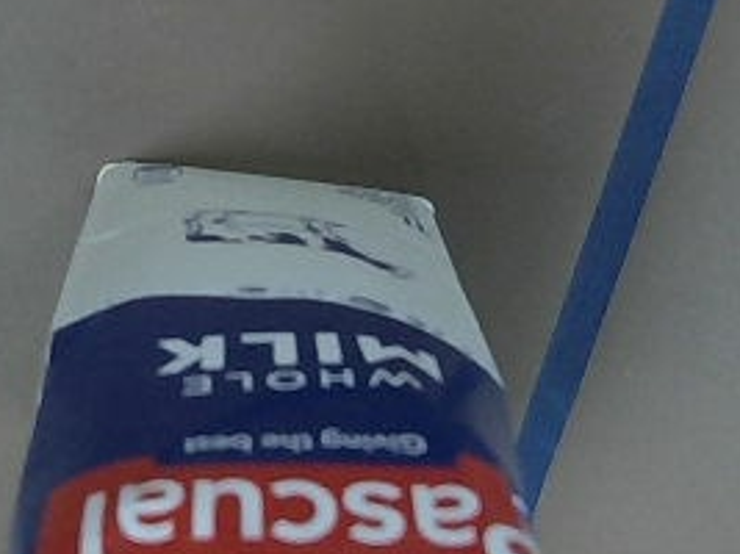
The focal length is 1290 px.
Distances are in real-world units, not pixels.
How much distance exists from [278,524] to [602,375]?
7.55 inches

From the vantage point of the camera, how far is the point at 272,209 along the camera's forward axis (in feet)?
0.780

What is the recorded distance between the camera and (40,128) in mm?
280

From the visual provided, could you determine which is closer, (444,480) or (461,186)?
(444,480)

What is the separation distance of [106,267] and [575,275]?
0.430 ft

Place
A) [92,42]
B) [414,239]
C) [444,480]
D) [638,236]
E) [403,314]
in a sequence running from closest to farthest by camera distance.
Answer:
[444,480]
[403,314]
[414,239]
[92,42]
[638,236]

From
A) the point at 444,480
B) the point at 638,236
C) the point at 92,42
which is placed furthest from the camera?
the point at 638,236

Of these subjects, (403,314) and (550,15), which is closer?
(403,314)

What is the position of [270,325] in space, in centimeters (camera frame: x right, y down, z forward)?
(-1.3, 0.6, 17.3)

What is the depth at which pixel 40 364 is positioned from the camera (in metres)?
0.298

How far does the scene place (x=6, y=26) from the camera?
0.892 feet

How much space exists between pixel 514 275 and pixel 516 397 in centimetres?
3.1

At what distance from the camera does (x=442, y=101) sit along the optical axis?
0.286 m

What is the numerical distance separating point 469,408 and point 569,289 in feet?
0.485

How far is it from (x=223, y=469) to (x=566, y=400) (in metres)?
0.187

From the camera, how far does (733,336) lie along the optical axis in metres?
0.311

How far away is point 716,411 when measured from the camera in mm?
317

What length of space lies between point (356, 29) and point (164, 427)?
15.2 centimetres

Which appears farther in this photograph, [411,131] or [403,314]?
[411,131]

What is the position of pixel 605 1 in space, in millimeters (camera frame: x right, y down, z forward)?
(49, -58, 282)

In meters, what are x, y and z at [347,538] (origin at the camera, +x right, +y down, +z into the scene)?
(-0.002, 0.027, 0.130)

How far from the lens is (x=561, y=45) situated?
0.934 ft

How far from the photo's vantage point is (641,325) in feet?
1.011
